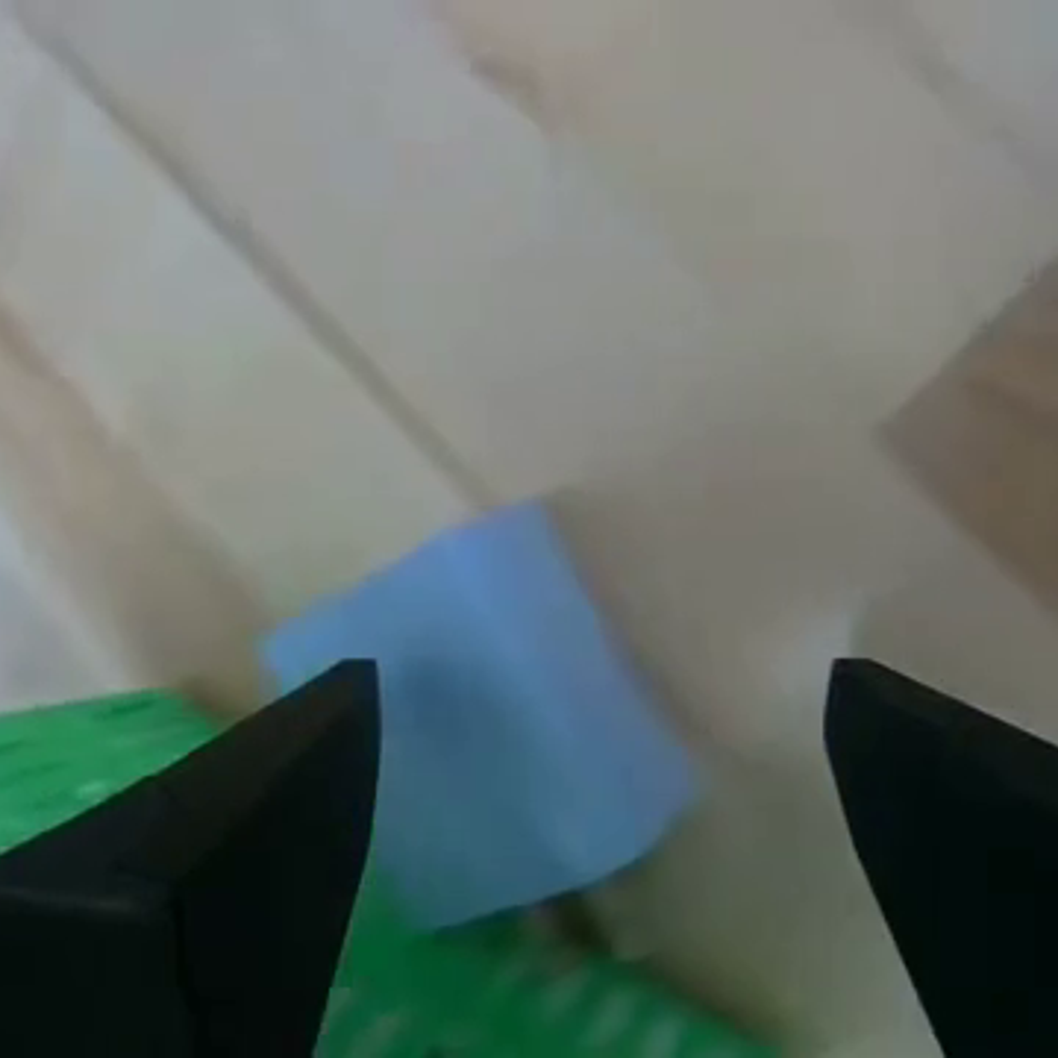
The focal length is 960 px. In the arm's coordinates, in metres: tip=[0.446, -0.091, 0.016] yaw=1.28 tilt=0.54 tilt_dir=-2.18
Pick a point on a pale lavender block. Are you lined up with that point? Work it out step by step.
Pale lavender block: pixel (492, 706)
Where the gripper would land: (674, 658)
Gap right in the picture ≈ -0.019 m
Gap up in the picture ≈ -0.005 m
Picture right, in the arm's axes = (cos(yaw), sin(yaw)) = (cos(1.28), sin(1.28)) = (0.287, 0.958)
Picture up, in the arm's axes = (-sin(yaw), cos(yaw)) = (-0.958, 0.287)
Move = gap right · picture right + gap up · picture up = -0.019 · (0.287, 0.958) + (-0.005) · (-0.958, 0.287) = (-0.001, -0.020) m
New position = tip + move = (0.446, -0.091) + (-0.001, -0.020) = (0.445, -0.111) m
Distance to move = √((-0.001)² + (-0.020)²) = 0.02002 m
Lined up (within 0.02 m)? 0.02002 ≥ 0.02, so no
